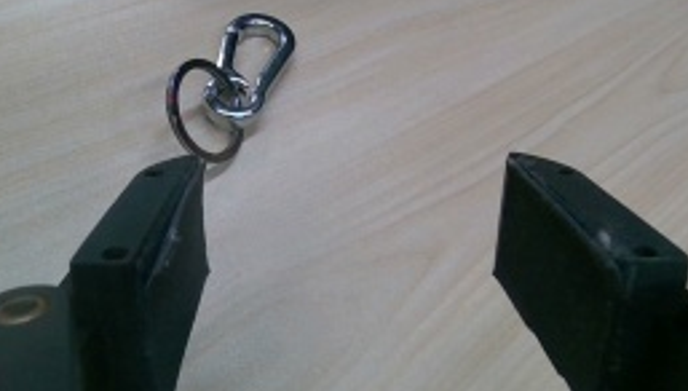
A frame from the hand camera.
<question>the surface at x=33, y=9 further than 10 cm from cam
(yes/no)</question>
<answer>Yes.</answer>
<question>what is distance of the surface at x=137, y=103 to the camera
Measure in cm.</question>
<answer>Around 16.7 cm.</answer>
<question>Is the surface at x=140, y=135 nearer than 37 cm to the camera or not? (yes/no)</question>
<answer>Yes.</answer>
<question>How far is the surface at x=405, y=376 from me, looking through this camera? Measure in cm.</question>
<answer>Around 15.5 cm.</answer>
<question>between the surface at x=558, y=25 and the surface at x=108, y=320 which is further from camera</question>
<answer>The surface at x=558, y=25.</answer>
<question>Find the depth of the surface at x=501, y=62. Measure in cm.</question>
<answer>Around 22.6 cm.</answer>
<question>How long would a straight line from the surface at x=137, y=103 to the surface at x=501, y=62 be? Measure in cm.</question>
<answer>Around 13.7 cm.</answer>
